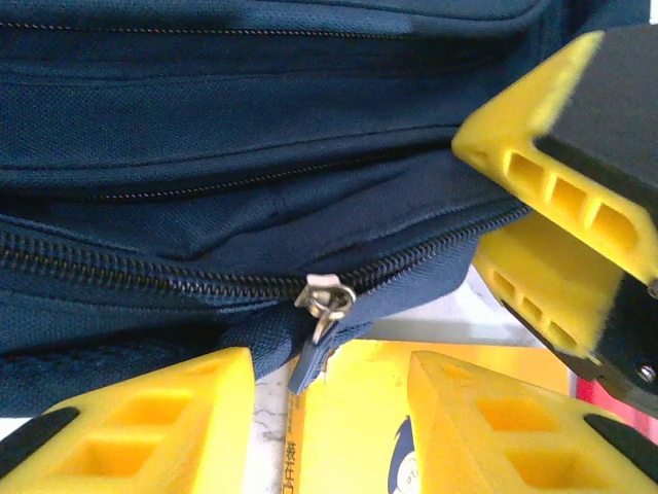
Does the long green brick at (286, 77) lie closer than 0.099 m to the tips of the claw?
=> No long green brick in this image.
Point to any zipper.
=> (154, 274)
